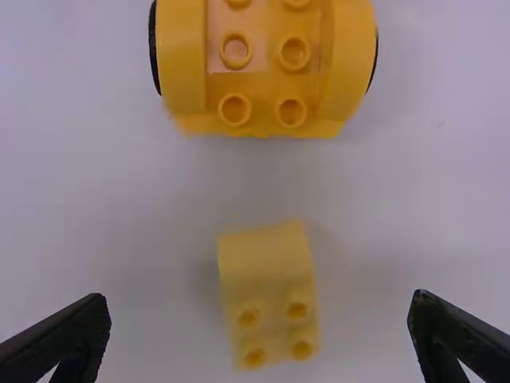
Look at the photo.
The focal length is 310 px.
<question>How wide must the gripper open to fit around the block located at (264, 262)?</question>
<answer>About 0.031 meters</answer>
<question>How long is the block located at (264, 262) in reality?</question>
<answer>About 0.048 meters</answer>
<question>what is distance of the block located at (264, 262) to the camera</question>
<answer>About 0.103 meters</answer>
